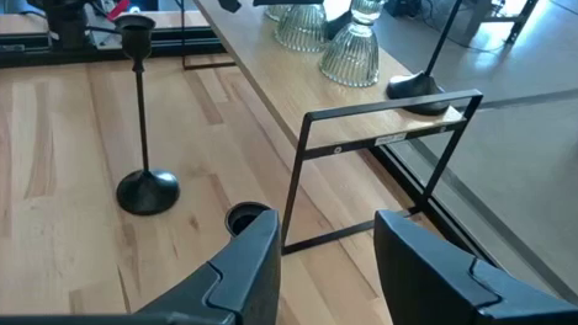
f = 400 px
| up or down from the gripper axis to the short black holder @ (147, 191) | down |
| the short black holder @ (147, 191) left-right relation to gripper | left |
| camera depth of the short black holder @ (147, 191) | 44.7 centimeters |
